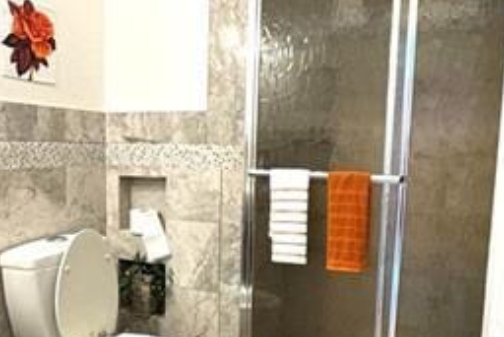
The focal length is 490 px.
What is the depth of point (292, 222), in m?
2.035
